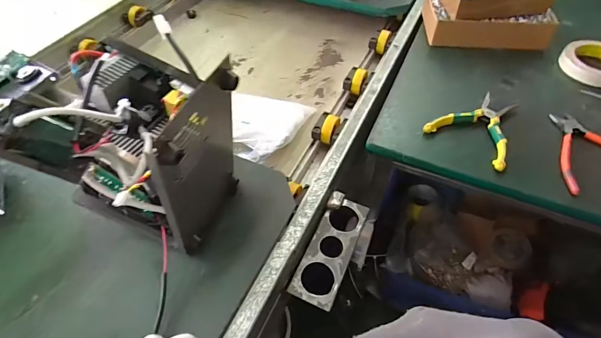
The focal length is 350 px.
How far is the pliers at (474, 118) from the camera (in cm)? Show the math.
Edges: (424, 125), (505, 167)
True span across the line of sight ≈ 13.4 cm
Apparent span = √((505 − 424)² + (167 − 125)²) = 91 px
Depth = focal length × true span / apparent span = 350 × 13.4 / 91 = 51.5 cm
